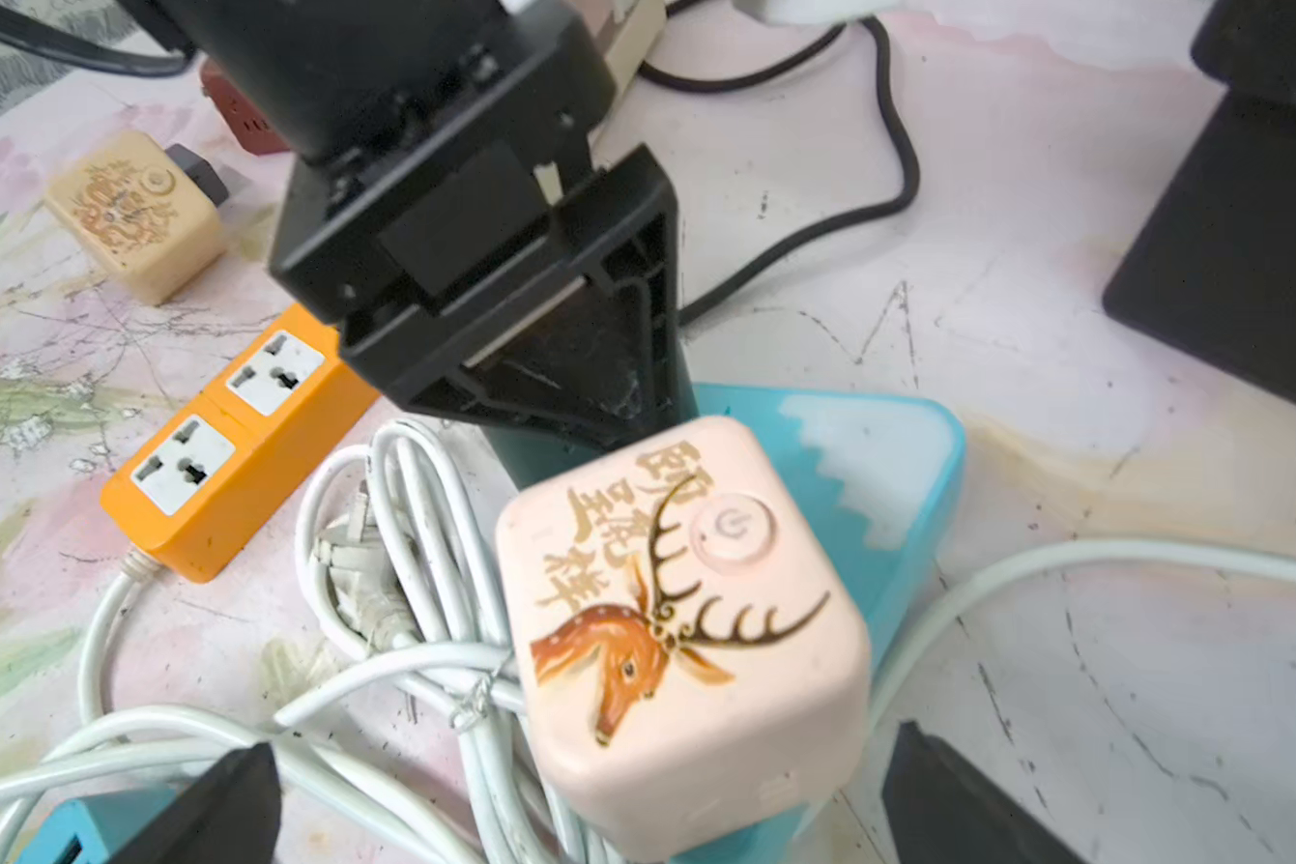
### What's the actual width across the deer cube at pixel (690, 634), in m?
0.052 m

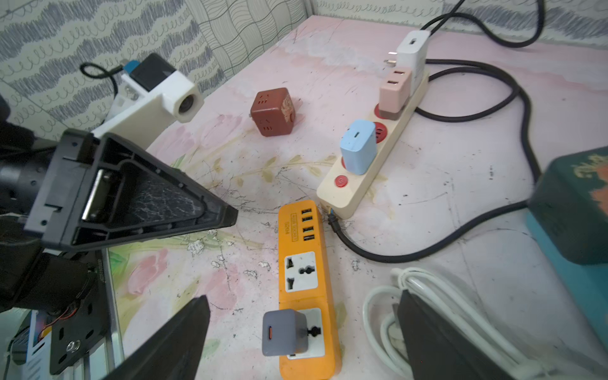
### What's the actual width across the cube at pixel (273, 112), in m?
0.075 m

